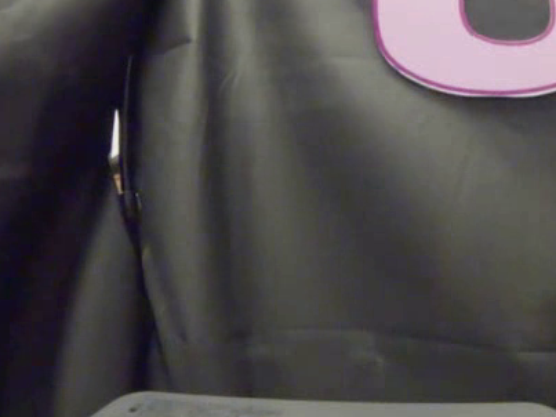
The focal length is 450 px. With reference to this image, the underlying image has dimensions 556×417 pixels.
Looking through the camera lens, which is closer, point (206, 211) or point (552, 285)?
point (552, 285)

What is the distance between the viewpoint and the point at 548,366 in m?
0.249

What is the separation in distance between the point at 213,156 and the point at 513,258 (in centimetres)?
23.1

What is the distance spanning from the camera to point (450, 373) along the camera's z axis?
0.911 feet

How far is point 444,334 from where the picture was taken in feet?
0.917

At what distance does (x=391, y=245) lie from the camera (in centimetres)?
29.4

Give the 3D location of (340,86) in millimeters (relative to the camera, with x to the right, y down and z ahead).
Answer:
(38, -97, 302)

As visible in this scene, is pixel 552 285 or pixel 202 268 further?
pixel 202 268

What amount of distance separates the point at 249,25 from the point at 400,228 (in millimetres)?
216

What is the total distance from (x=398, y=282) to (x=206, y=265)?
0.146m

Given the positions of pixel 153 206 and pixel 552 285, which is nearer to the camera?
pixel 552 285

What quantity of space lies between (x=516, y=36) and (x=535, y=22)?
0.021 meters

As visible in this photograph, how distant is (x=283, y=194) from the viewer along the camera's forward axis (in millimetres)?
325

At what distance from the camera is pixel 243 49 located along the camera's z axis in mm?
333

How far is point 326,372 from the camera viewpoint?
1.040 ft

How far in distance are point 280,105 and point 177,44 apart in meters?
0.120

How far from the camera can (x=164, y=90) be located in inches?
13.97

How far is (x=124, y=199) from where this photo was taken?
0.370 metres

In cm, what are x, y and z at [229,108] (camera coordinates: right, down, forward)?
(-4.0, -8.7, 33.8)

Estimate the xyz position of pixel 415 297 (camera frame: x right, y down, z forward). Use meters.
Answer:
(0.092, 0.068, 0.287)

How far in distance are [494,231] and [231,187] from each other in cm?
19.1
